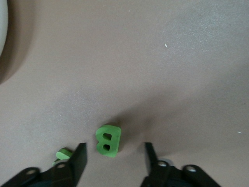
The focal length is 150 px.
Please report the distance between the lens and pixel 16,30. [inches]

The depth is 6.5 inches.

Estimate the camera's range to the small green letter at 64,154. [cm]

It's about 16.4 centimetres away.

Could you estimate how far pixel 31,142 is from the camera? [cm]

I'd estimate 18.0 centimetres.

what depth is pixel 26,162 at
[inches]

About 7.3 inches from the camera.

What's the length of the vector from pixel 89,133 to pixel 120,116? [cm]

I'd say 4.1 centimetres.

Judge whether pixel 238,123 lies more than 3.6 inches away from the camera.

yes

